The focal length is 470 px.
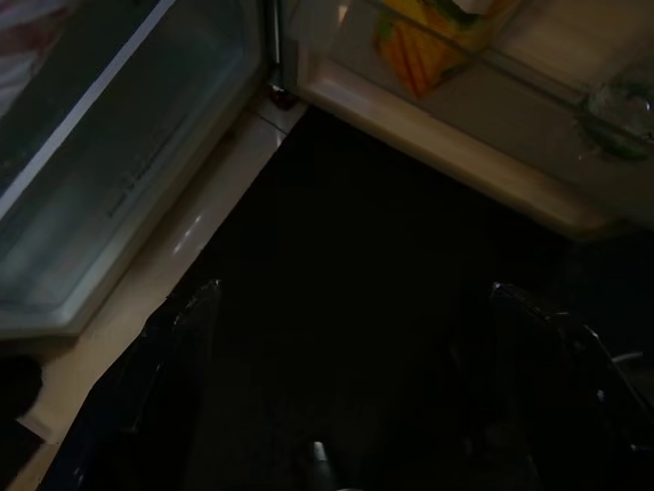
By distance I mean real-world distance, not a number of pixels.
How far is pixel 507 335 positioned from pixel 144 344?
74mm

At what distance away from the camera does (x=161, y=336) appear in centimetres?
7.6

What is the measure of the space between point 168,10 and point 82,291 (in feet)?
0.89

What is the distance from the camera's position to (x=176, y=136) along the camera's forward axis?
17.85 inches

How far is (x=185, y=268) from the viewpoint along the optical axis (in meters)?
0.51

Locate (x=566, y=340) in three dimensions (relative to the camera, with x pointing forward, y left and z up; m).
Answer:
(0.079, -0.040, -0.016)

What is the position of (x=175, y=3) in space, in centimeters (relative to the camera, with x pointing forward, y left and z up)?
(32.6, 10.8, 17.2)

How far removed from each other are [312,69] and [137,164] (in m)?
0.19

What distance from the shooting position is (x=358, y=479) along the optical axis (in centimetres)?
45.9

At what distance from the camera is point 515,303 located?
97mm

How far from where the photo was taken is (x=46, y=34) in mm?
272

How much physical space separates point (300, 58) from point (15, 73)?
0.827 ft

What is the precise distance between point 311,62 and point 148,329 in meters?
0.42

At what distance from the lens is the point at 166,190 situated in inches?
18.42

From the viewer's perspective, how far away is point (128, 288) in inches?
19.76

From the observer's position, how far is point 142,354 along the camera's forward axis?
0.07 m

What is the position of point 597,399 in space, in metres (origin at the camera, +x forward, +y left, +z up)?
(0.070, -0.040, -0.023)
